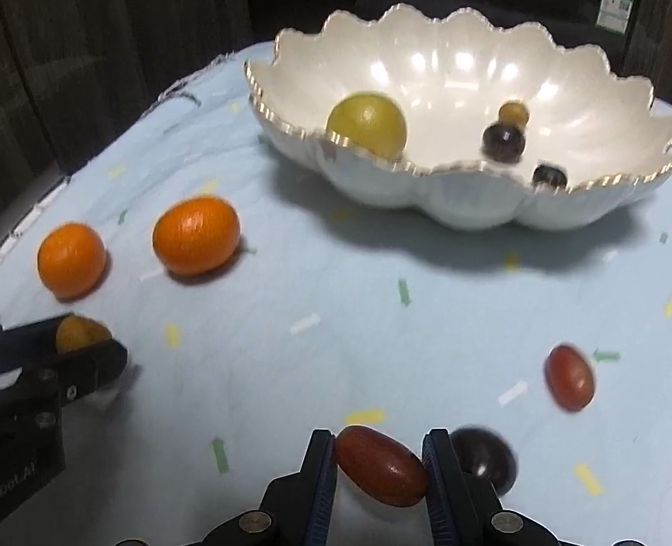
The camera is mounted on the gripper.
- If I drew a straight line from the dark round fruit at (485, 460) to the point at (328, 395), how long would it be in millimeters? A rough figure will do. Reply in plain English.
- That's roughly 68 mm.
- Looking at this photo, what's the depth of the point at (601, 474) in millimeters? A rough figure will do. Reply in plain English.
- Its depth is about 128 mm.
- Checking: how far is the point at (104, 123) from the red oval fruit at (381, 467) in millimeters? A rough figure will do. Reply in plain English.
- Around 575 mm, point to point.
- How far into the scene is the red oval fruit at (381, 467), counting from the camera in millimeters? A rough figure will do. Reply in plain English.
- The camera is 99 mm from the red oval fruit at (381, 467).
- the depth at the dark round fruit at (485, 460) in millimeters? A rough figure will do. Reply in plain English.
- Looks like 122 mm.
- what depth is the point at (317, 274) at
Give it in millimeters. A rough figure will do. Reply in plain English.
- Estimated at 212 mm.
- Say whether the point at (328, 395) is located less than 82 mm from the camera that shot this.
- no
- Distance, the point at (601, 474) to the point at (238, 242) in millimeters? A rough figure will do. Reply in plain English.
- 198 mm
